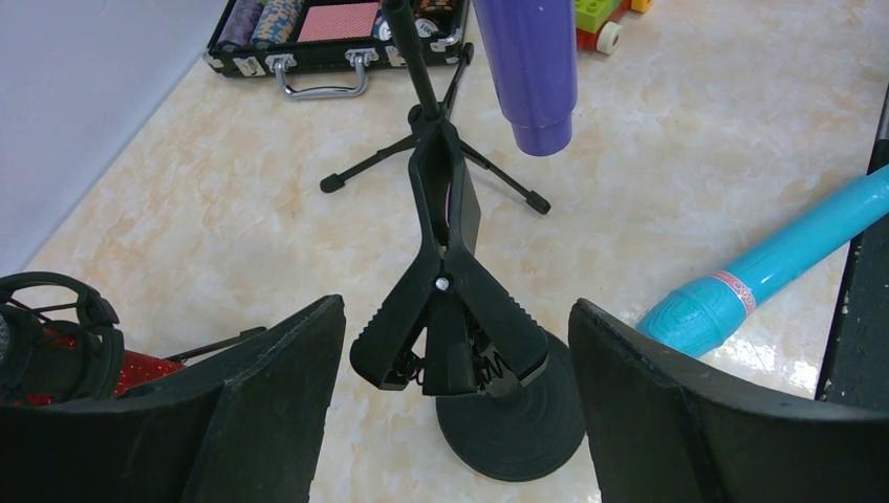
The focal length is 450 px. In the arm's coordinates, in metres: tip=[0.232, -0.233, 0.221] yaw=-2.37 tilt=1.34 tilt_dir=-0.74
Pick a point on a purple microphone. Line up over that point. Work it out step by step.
Purple microphone: at (528, 34)
Where the gripper would land: (451, 310)
Error right in the picture ≈ 0.034 m
Error up in the picture ≈ 0.076 m
Picture right, in the arm's axes = (cos(yaw), sin(yaw)) = (cos(-2.37), sin(-2.37)) = (-0.717, -0.697)
Picture up, in the arm's axes = (-sin(yaw), cos(yaw)) = (0.697, -0.717)
Move = error right × picture right + error up × picture up = 0.034 × (-0.717, -0.697) + 0.076 × (0.697, -0.717) = (0.029, -0.078) m
New position = tip + move = (0.232, -0.233) + (0.029, -0.078) = (0.261, -0.311) m
Length of the move = √(0.029² + (-0.078)²) = 0.083 m
Lined up before moving (within 0.02 m)? 0.083 ≥ 0.02, so no
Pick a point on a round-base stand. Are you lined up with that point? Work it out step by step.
Round-base stand: at (514, 437)
Where the gripper would land: (451, 310)
Error right in the picture ≈ -0.004 m
Error up in the picture ≈ -0.024 m
Picture right, in the arm's axes = (cos(yaw), sin(yaw)) = (cos(-2.37), sin(-2.37)) = (-0.717, -0.697)
Picture up, in the arm's axes = (-sin(yaw), cos(yaw)) = (0.697, -0.717)
Move = error right × picture right + error up × picture up = -0.004 × (-0.717, -0.697) + (-0.024) × (0.697, -0.717) = (-0.014, 0.020) m
New position = tip + move = (0.232, -0.233) + (-0.014, 0.020) = (0.218, -0.213) m
Length of the move = √((-0.014)² + 0.020²) = 0.024 m
Lined up (within 0.02 m)? 0.024 ≥ 0.02, so no
